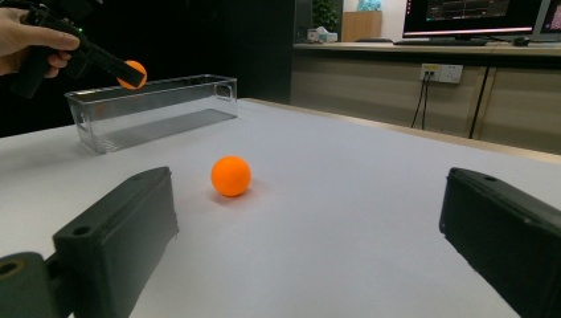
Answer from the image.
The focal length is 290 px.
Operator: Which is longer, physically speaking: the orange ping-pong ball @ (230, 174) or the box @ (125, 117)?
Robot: The box
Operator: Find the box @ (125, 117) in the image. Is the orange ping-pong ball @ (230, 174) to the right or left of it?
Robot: Right
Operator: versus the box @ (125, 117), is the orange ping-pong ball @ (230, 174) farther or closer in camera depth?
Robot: Closer
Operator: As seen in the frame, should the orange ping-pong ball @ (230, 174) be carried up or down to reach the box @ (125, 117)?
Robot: Up
